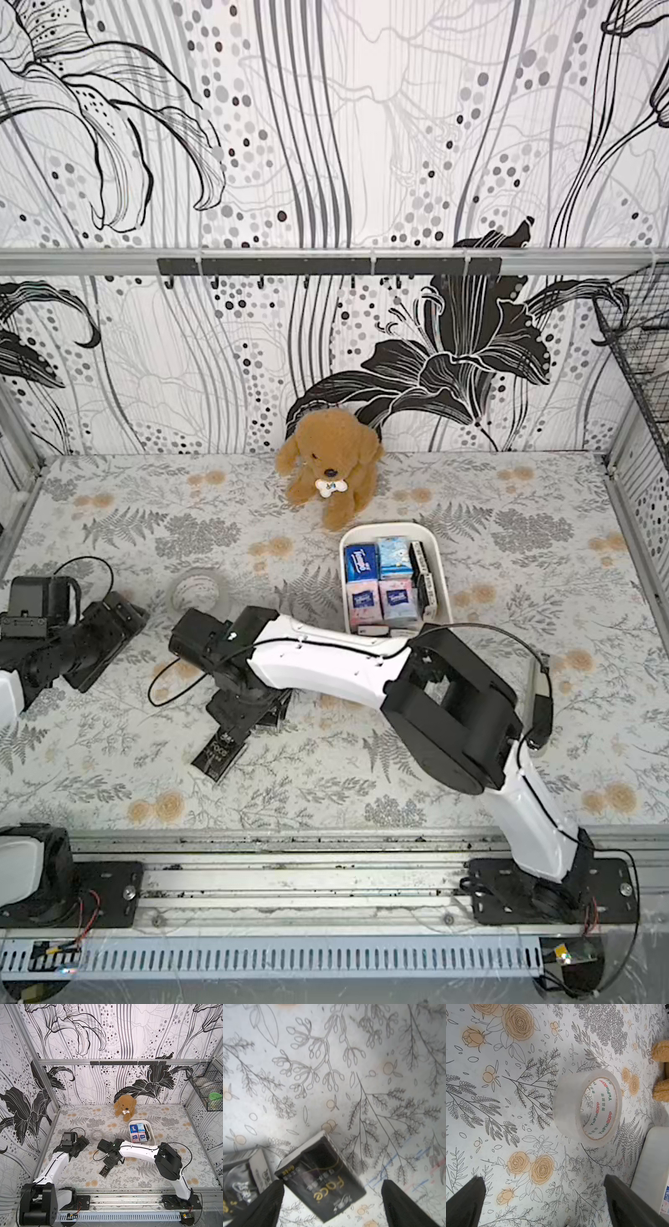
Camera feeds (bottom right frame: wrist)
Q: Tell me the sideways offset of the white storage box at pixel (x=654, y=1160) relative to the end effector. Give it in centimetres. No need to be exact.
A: 25 centimetres right to line up with the white storage box at pixel (x=654, y=1160).
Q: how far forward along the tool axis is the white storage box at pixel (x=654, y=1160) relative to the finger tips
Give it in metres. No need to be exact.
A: 0.17 metres forward.
